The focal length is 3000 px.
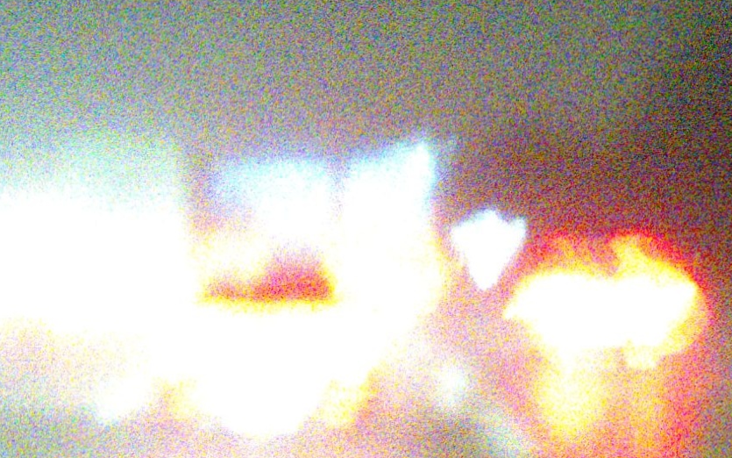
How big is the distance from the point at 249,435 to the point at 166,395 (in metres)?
0.66

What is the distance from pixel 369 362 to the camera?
70.5ft

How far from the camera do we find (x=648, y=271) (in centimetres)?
4092

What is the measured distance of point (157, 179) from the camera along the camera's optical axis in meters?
59.3

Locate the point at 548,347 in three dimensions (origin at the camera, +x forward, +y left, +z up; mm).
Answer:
(40541, -2468, -1585)

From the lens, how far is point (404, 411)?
21464 mm

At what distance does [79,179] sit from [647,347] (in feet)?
68.2

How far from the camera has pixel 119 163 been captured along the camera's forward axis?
195 feet

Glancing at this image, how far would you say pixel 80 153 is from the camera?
59.2 m

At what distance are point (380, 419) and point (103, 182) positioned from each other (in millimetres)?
38140

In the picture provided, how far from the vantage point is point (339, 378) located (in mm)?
21489

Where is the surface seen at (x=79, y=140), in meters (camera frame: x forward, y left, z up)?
(59.17, 5.65, 1.72)

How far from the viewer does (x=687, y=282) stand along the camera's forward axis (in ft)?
134

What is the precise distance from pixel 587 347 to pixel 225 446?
19.8 meters

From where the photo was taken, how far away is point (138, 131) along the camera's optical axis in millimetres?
59252

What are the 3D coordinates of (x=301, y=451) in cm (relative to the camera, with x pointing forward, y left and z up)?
(2133, 46, -157)
